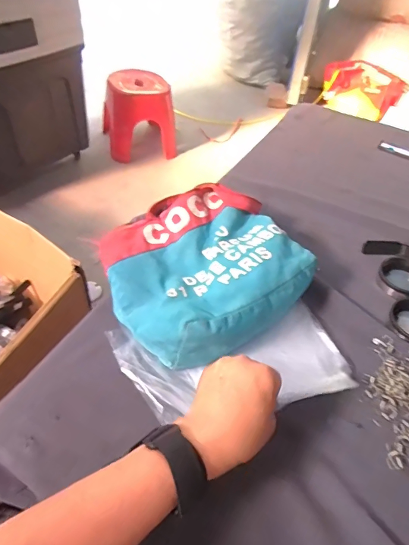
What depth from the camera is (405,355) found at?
0.467 m

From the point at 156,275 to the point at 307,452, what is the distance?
256 mm

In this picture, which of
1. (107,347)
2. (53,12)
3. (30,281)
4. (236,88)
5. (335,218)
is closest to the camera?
(107,347)

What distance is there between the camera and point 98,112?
173.3 centimetres

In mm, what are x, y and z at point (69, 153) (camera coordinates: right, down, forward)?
(-500, -442, 1457)

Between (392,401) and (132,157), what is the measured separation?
1.448 m

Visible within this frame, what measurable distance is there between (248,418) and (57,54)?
1.309 meters

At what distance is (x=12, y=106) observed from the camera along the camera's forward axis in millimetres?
1209

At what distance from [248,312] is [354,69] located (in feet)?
6.663

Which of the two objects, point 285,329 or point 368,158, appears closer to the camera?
point 285,329

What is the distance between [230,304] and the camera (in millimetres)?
416

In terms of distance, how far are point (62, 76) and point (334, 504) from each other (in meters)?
1.388

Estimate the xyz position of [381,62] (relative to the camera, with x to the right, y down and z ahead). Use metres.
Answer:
(0.932, -1.107, 2.068)

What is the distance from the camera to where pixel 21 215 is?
4.626 feet

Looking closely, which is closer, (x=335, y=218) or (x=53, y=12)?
(x=335, y=218)

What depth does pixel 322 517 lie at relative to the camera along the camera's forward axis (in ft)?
1.129

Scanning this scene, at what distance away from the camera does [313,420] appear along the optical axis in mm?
398

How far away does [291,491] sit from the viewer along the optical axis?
35.4 centimetres

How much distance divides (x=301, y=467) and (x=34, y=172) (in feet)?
4.431

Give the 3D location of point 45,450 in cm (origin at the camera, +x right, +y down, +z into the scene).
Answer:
(-14.8, 16.6, 36.7)

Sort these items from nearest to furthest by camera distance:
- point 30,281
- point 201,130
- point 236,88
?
1. point 30,281
2. point 201,130
3. point 236,88

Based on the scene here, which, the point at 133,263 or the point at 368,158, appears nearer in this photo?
the point at 133,263

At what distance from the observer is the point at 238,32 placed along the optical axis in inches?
80.65
